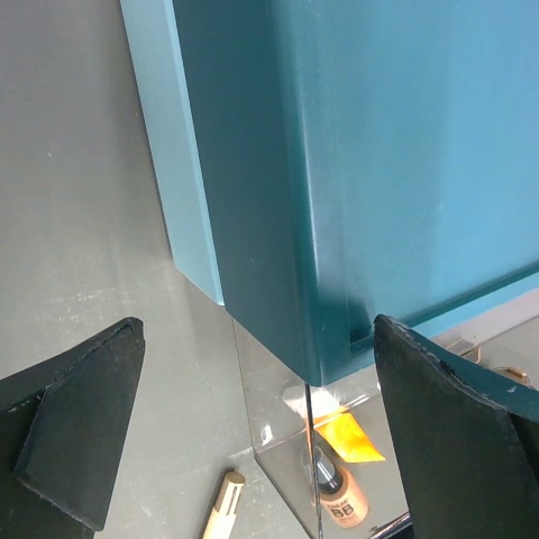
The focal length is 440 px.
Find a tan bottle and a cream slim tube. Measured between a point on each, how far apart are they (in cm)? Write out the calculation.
Tan bottle: at (344, 500), depth ~ 37.5 cm
Cream slim tube: at (221, 519), depth ~ 34.5 cm
Gap across the image ~ 10.3 cm
Depth gap = 37.5 - 34.5 = 3.0 cm
Total distance = sqrt(gap across the image**2 + depth gap**2) = sqrt(10.3**2 + 3.0**2) = 10.7 cm
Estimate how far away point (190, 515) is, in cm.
34.6
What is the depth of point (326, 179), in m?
0.131
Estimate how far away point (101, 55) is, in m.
0.232
